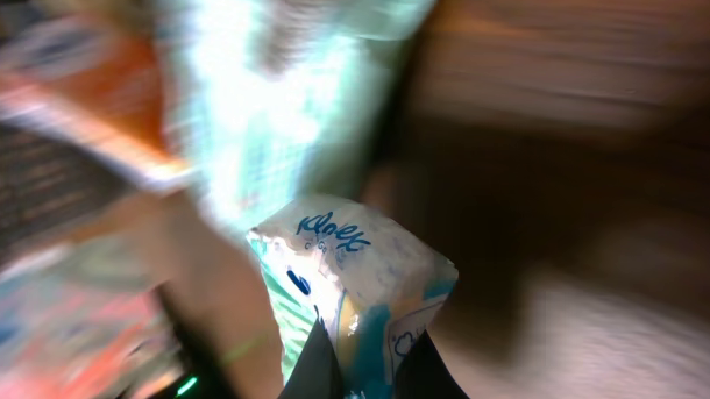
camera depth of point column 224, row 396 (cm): 42.2
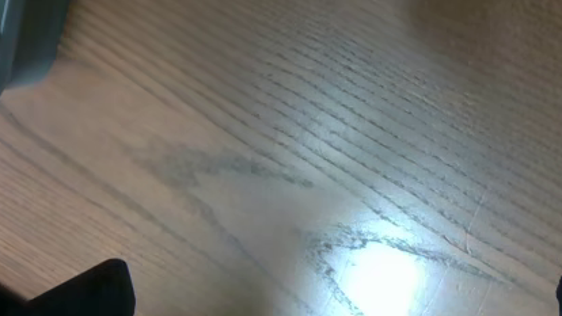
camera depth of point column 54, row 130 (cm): 29.4
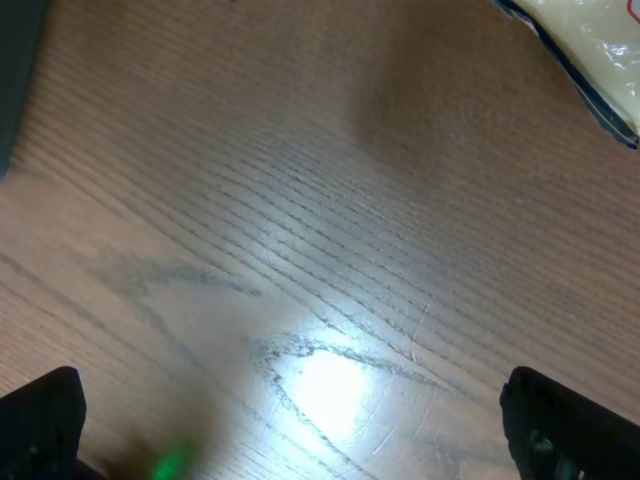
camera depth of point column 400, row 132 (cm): 19.7
